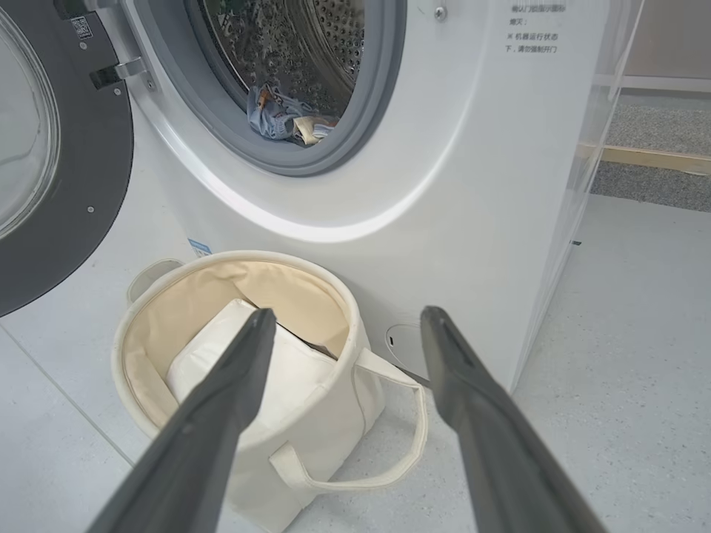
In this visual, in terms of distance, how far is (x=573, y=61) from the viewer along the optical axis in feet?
0.676

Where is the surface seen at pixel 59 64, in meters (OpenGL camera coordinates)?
(-0.325, 0.222, -0.380)

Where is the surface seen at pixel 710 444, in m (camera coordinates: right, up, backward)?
(0.435, -0.218, -0.436)

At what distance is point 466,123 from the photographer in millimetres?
262

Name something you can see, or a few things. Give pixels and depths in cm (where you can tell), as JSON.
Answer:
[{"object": "grey rubber ring", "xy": [321, 159]}, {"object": "clothes", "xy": [283, 121], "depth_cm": 46.2}]

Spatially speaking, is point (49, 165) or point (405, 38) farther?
point (49, 165)

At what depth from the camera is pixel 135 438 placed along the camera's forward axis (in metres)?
0.531

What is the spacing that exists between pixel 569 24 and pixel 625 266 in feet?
2.060

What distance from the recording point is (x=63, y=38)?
0.378 meters

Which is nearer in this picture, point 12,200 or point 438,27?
point 438,27

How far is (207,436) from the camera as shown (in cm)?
6.7

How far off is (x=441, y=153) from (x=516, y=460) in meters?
0.266

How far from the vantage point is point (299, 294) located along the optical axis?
49.4cm

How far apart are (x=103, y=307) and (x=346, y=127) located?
744mm

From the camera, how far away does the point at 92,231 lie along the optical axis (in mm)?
470

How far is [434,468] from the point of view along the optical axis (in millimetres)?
455

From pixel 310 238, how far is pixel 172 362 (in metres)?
0.255

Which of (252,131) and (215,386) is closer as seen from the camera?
(215,386)
